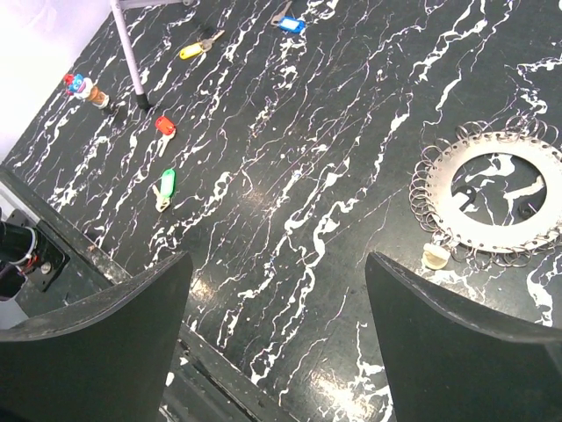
Guess how far point (200, 316) is from the lens. Answer in a sentence.
=> Seen from the camera, point (200, 316) lies at a depth of 0.441 meters.
Would you say point (18, 32) or point (412, 196) is farther from the camera? Answer in a sentence.
=> Between point (18, 32) and point (412, 196), the greater distance from the camera belongs to point (18, 32).
Is the camera more than 0.9 meters away from point (227, 221)?
=> no
Point (9, 258) is how far from the camera? Answer in a sentence.
=> From the viewpoint of this photo, point (9, 258) is 0.553 meters away.
What's the straight distance from point (18, 32) over to point (227, 221)? Answer in a sentence.
=> Measured point to point, point (18, 32) and point (227, 221) are 0.628 meters apart.
If I'm looking through this camera, how far away is point (276, 252)? Answer in a sentence.
=> Measured from the camera, point (276, 252) is 0.432 meters away.
Distance of point (227, 80) from the lens? Answer in a sentence.
=> Point (227, 80) lies at roughly 0.564 meters from the camera.
